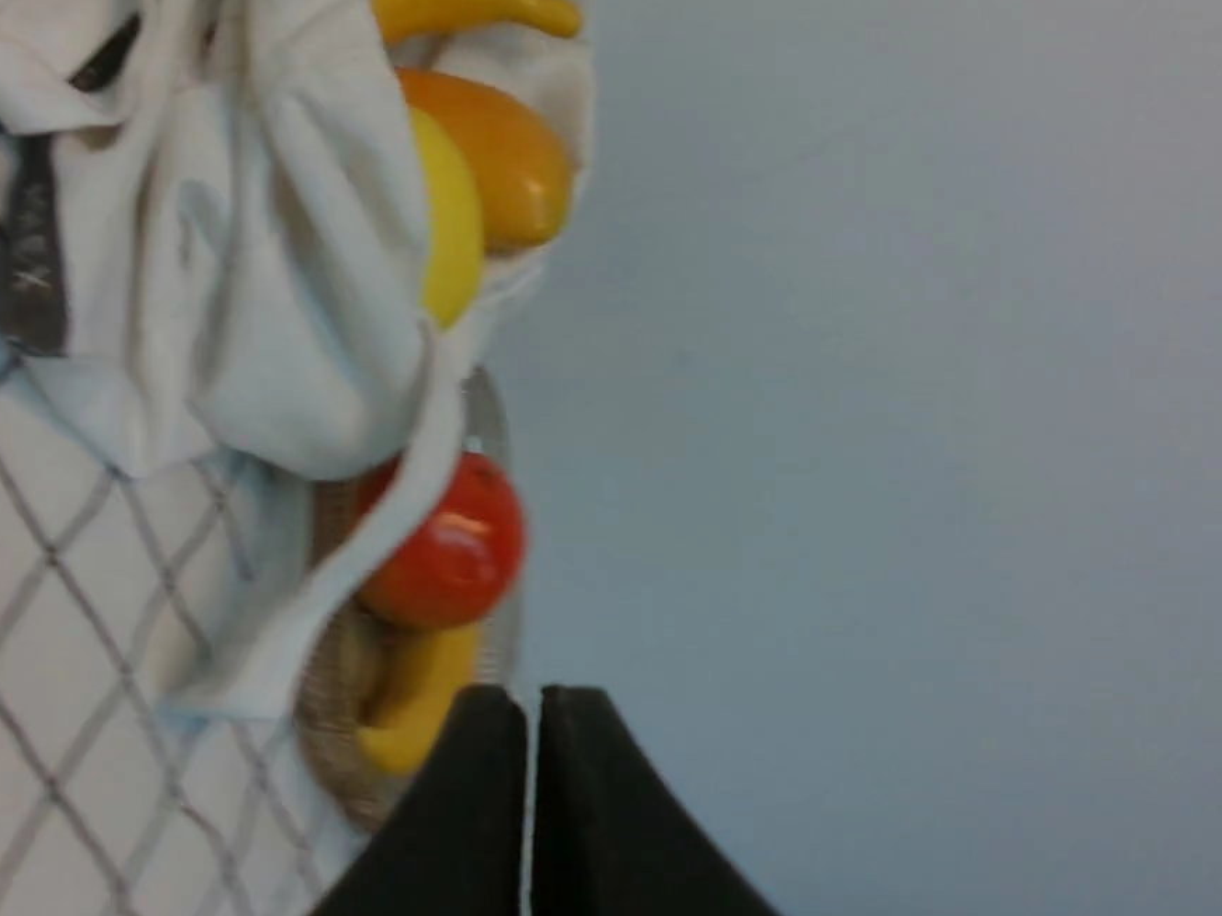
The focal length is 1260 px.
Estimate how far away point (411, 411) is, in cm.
37.7
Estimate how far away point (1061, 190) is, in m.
0.565
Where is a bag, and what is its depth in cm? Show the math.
Location: (216, 230)
Opposite edges: (50, 401), (425, 206)
Apparent span = √((425 - 50)² + (401 - 206)²) = 423 px
True span ≈ 11.1 cm
Depth = focal length · true span / apparent span = 1260 · 11.1 / 423 = 33.1 cm
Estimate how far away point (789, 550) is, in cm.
69.6
